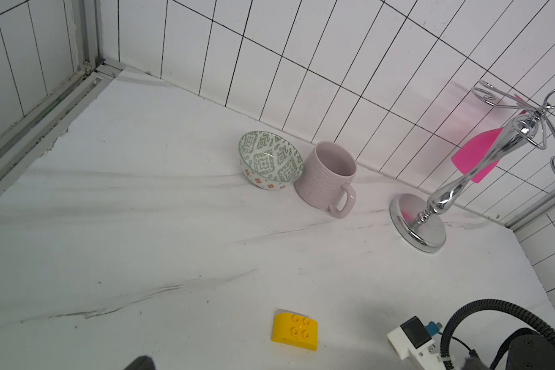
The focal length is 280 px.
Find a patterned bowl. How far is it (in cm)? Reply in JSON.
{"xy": [269, 157], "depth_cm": 52.4}
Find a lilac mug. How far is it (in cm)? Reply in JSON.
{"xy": [326, 179], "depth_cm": 49.5}
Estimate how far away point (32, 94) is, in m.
0.434
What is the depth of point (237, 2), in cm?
49.8
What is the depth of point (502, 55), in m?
0.564
